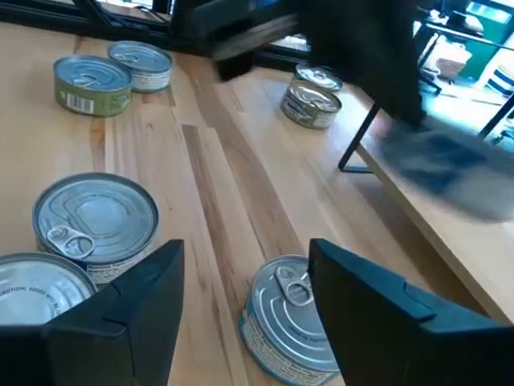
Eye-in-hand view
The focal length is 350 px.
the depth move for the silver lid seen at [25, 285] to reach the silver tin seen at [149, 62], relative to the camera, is farther
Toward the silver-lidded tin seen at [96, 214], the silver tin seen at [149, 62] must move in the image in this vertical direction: down.
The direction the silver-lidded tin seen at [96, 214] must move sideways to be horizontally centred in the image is right.
